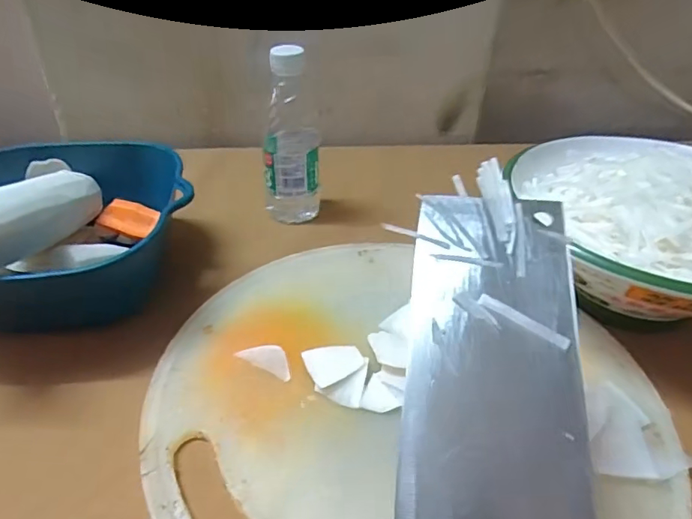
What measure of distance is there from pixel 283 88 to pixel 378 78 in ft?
0.821

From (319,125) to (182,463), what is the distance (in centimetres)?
50.9

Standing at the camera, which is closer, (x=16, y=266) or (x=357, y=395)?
(x=357, y=395)

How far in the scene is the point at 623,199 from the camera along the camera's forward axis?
38.4cm

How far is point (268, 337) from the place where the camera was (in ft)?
1.327

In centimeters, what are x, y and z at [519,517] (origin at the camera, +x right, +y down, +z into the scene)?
(7.3, 10.9, 22.5)

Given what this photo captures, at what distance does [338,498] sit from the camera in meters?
0.308

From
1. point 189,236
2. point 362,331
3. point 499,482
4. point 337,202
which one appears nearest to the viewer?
point 499,482

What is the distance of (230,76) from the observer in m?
0.662

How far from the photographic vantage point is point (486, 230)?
0.291 meters

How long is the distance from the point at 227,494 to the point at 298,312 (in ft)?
0.501

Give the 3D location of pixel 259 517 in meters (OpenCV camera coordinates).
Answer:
(-0.049, 0.146, 0.295)

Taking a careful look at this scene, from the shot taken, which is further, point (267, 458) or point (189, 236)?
point (189, 236)

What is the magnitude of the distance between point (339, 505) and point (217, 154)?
47.6cm

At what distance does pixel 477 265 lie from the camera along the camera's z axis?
28.3 cm

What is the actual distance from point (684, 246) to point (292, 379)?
27.9 centimetres

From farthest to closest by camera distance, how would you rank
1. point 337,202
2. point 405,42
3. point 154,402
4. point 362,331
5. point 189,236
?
1. point 405,42
2. point 337,202
3. point 189,236
4. point 362,331
5. point 154,402

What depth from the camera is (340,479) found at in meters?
0.317

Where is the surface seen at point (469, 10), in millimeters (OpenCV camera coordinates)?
(152, -308, 658)

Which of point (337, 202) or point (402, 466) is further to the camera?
point (337, 202)

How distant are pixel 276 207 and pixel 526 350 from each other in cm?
36.8

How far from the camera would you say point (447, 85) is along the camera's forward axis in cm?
71.0

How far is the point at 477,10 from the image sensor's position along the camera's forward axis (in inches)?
25.81
